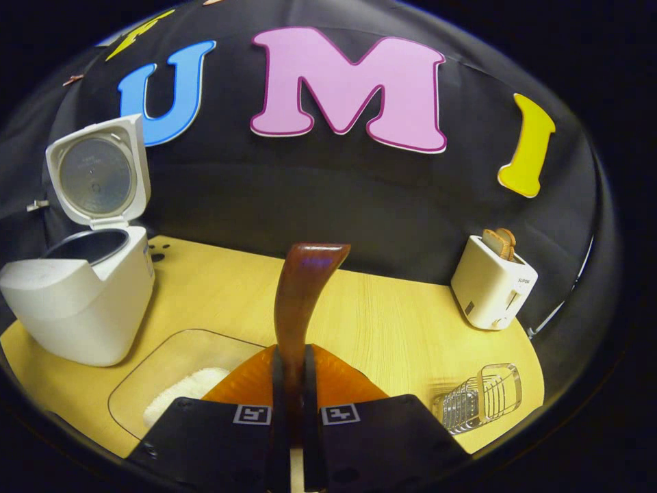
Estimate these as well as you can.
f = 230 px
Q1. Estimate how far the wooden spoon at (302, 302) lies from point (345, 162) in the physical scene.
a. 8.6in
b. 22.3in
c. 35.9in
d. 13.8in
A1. d. 13.8in

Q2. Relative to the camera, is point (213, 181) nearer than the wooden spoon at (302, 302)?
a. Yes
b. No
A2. b. No

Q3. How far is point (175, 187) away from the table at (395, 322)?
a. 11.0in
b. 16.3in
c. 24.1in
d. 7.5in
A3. c. 24.1in

